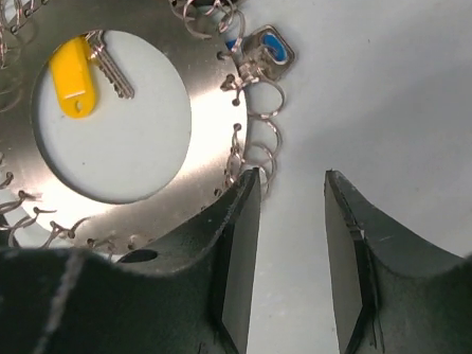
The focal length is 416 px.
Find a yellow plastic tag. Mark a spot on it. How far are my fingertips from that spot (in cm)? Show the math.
Where the fingertips would meet: pixel (291, 177), depth ≈ 14.9 cm
Yellow plastic tag: pixel (73, 80), depth ≈ 20.5 cm
Forward = object depth − fingertip depth = 20.5 − 14.9 = 5.6 cm
Right of the fingertips ≈ -10.9 cm
Down from the fingertips ≈ -4.2 cm
Distance = √(forward² + right² + down²) = √(5.6² + (-10.9)² + (-4.2)²) = 13.0 cm
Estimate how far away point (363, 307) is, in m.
0.064
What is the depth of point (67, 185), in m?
0.215
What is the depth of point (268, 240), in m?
0.205
